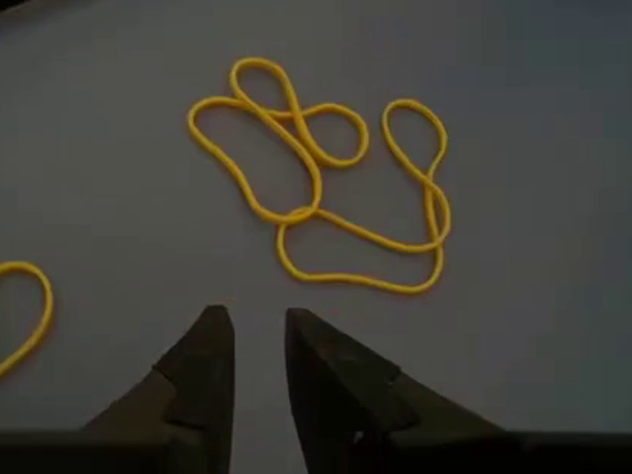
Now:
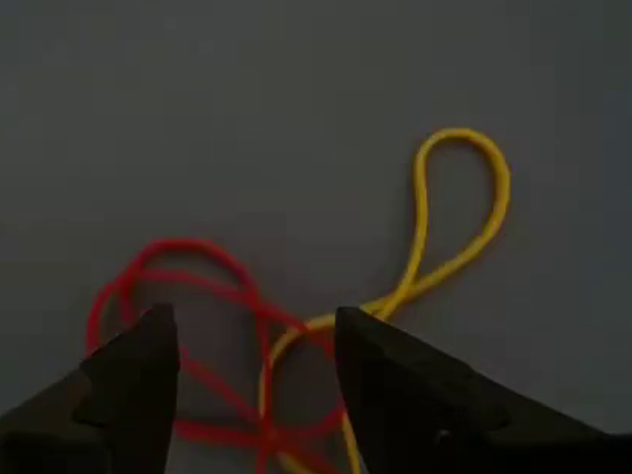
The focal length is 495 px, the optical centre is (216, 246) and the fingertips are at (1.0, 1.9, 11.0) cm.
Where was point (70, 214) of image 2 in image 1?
out of view
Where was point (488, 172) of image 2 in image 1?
[41, 291]
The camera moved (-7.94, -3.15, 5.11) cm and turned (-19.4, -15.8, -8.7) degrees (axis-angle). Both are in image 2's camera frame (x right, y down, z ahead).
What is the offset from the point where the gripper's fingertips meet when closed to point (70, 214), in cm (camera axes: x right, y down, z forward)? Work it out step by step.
Same point in image 1: out of view, so can't triangulate
Depth ≈ 12.5 cm
Right of the camera = (x - centre x) × depth / focal length = (70 - 216) × 12.5 / 495 = -3.7 cm
Down from the camera = (y - centre y) × depth / focal length = (214 - 246) × 12.5 / 495 = -0.8 cm
Offset = (right, down, depth) - fingertips = (-3.7, -0.8, 12.5) - (1.0, 1.9, 11.0) = (-4.7, -2.7, 1.5) cm
Is that point where the fingertips would close? no
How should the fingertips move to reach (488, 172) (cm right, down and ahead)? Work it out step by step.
Same point in image 1: (41, 291)
Lens distortion: small
Corrected for the turn = (41, 291) rotated by (19.4, 15.8, 8.7) degrees = (190, 106)
Shift in x = 190 - 488 = -298 px
Pixels from centre = 190 - 216 = -26 px
Depth = (focal length × move right - pixels from centre × move ahead) / shift = (495 × (-7.94) - (-26) × 5.11) / (-298) = (-3930.3 - (-132.86)) / (-298) = -3797.44 / (-298) = 12.7 cm
Right of the camera = (x - centre x) × depth / focal length = (488 - 216) × 12.7 / 495 = 7.0 cm
Down from the camera = (y - centre y) × depth / focal length = (172 - 246) × 12.7 / 495 = -1.9 cm
Offset = (right, down, depth) - fingertips = (7.0, -1.9, 12.7) - (1.0, 1.9, 11.0) = (6.0, -3.8, 1.7) cm
Is that point where the fingertips would close? no
